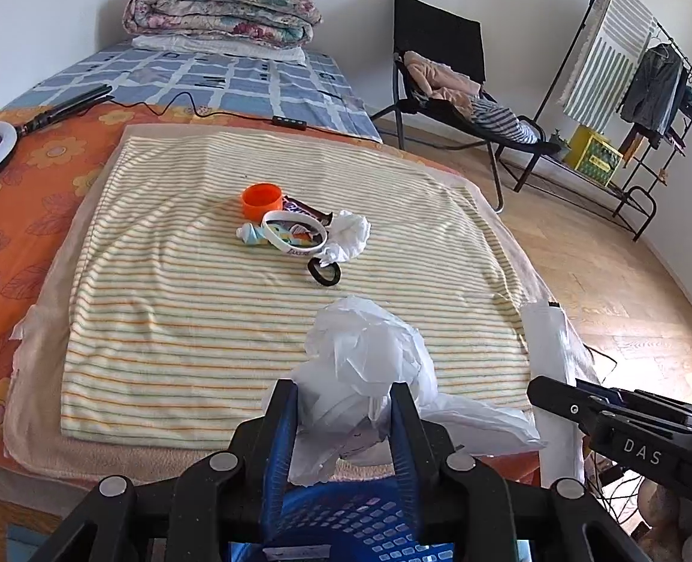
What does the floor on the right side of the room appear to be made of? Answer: The floor appears to be made of wood.
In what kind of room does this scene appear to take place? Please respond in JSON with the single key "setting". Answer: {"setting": "bedroom"}
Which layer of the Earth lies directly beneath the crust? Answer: The mantle
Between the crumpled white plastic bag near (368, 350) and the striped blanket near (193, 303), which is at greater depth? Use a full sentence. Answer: Comparing the striped blanket near (193, 303) and the crumpled white plastic bag near (368, 350), the more distant object is the striped blanket.
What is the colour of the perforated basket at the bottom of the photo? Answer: Blue
